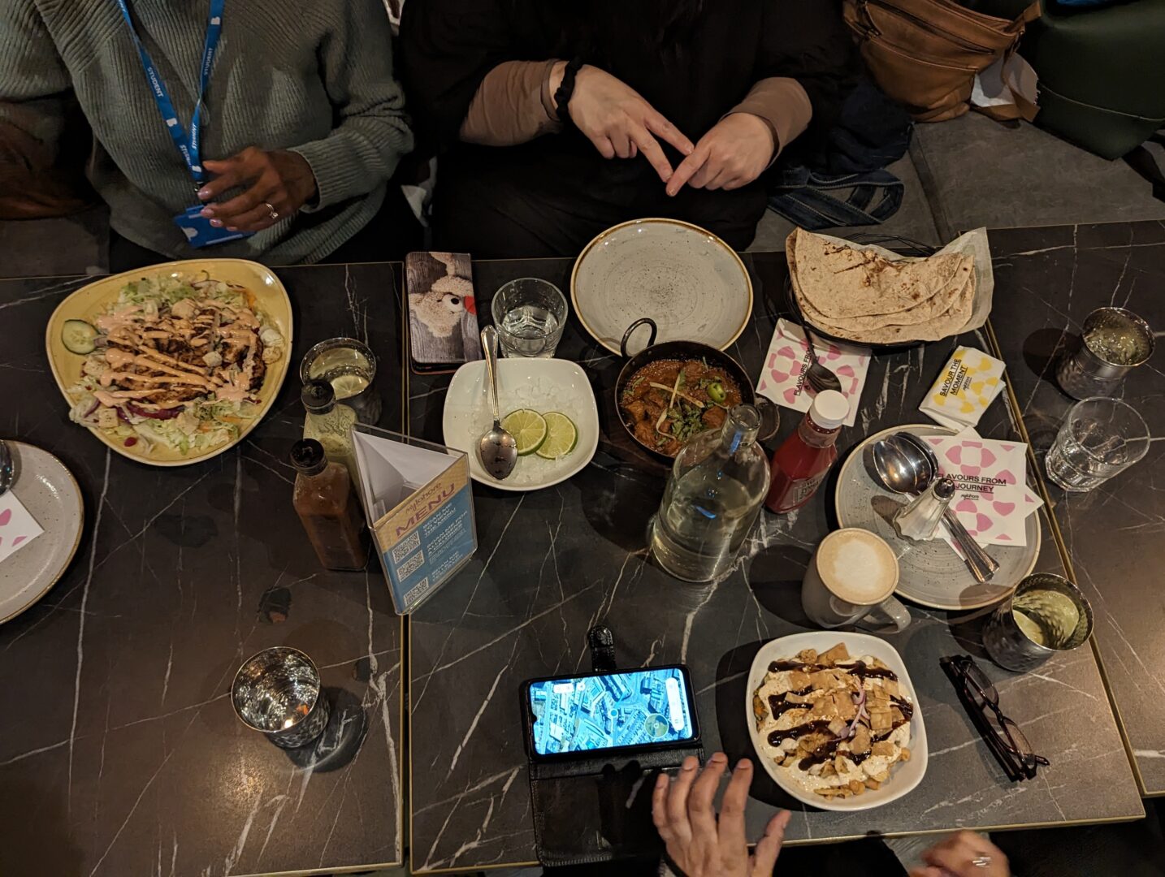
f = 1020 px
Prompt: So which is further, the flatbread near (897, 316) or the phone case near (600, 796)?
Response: The flatbread

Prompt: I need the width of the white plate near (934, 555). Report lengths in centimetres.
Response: Approximately 20.2cm

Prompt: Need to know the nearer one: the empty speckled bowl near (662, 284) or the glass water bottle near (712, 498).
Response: The glass water bottle

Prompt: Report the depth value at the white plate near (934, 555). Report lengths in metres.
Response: Approximately 1.006m

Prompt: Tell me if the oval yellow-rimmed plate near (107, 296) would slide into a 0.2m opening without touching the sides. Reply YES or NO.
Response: NO

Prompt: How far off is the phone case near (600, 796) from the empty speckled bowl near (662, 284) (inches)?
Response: Approximately 21.8in

